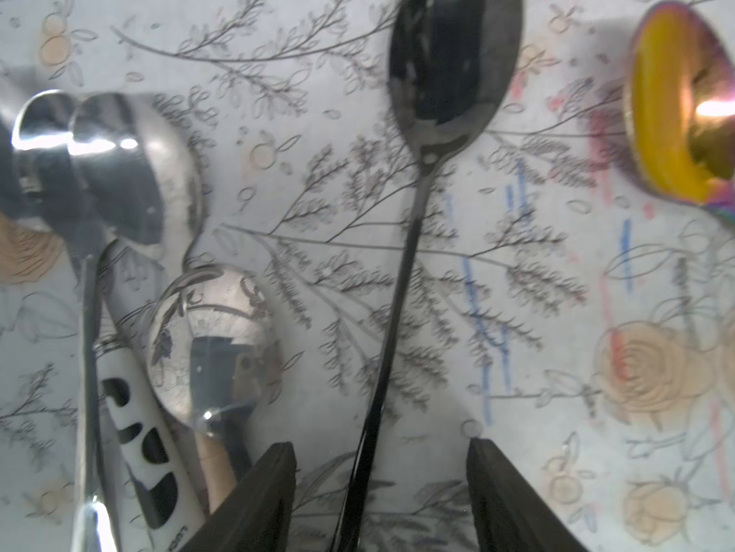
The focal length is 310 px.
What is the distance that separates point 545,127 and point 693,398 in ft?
0.297

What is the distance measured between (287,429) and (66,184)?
101mm

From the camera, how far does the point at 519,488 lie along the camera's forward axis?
0.244 feet

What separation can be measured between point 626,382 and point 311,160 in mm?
122

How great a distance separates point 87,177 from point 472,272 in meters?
0.124

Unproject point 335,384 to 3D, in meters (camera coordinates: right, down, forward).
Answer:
(-0.010, 0.034, 0.103)

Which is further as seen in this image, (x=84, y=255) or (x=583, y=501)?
(x=84, y=255)

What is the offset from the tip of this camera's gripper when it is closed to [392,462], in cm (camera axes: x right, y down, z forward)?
(0.5, 0.5, 0.4)

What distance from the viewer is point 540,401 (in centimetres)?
9.5

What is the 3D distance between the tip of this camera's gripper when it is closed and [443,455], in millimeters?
22

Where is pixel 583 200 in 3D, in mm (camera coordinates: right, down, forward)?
(69, -23, 98)

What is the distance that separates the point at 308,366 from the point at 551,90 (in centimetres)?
11.7

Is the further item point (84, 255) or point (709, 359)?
point (84, 255)

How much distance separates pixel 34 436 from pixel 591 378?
191 mm

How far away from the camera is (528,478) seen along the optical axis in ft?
0.310

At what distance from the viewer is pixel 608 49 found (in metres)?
0.099

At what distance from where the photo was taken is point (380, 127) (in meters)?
0.106

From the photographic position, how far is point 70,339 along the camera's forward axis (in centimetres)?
11.5

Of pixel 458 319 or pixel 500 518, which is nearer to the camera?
pixel 500 518

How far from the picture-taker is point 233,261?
0.109 m

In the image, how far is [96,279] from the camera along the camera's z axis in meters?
0.115

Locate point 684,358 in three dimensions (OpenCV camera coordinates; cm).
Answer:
(9.7, 2.4, 9.2)

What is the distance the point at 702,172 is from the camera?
0.085m

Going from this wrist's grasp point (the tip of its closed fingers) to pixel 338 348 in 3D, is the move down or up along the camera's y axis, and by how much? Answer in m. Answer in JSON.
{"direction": "up", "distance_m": 0.028}

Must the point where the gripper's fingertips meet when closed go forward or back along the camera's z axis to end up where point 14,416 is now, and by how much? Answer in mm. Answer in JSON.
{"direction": "forward", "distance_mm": 20}
